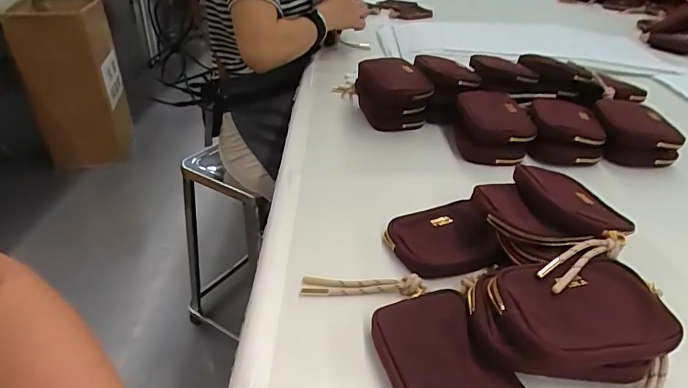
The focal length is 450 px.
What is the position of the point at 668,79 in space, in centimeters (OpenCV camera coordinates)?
(66.0, -23.3, 91.1)

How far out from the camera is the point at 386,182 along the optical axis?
56.1 centimetres

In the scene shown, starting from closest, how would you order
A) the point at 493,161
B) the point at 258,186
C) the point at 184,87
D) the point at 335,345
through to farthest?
the point at 335,345, the point at 493,161, the point at 184,87, the point at 258,186

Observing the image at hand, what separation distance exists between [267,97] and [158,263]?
2.808 ft

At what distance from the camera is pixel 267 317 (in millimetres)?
376

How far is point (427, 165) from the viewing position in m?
0.594

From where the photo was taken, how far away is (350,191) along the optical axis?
1.831 feet

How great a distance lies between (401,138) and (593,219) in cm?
31.6

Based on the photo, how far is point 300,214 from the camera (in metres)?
0.574

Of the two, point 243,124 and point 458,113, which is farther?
point 243,124

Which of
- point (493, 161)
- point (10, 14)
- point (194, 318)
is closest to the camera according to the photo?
point (493, 161)

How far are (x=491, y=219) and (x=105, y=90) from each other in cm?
215.7

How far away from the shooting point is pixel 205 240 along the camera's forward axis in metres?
1.635

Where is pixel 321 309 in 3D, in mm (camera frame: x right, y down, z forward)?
(-19, 98, 380)

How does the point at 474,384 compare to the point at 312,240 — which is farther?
the point at 312,240

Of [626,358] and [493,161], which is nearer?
[626,358]

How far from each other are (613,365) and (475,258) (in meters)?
0.143

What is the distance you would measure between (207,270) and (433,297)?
1445 millimetres

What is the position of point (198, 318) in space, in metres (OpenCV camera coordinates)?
(-0.459, 0.391, 1.410)

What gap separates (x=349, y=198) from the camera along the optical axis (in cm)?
56.2

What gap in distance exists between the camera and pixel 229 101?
969mm

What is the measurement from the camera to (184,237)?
4.698 ft

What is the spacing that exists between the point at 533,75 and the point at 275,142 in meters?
0.526
